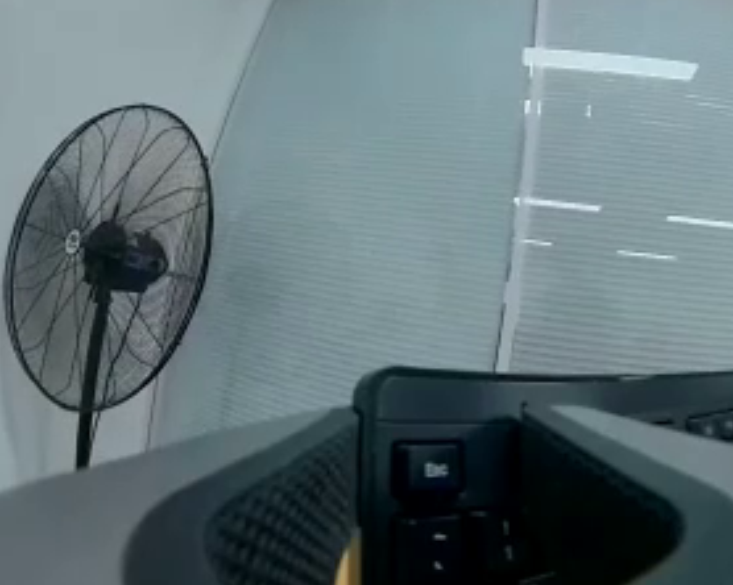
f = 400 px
Which one is more distant from the lens: the spot at (x=602, y=396) or the spot at (x=283, y=46)? The spot at (x=283, y=46).
How distant is the spot at (x=396, y=254) from the spot at (x=283, y=46)? Approx. 33 inches.
Which one is more distant from the lens: the spot at (x=573, y=30) or the spot at (x=183, y=98)? The spot at (x=183, y=98).
The spot at (x=396, y=254): more than 20 inches from the lens or not? Yes.
How much distance separates the camera from the spot at (x=689, y=48)? Approx. 30 inches.
Distance of the spot at (x=486, y=275) from the lens? Approx. 37 inches.
How far is the spot at (x=689, y=48) located from the spot at (x=602, y=396)? Approx. 50 inches.
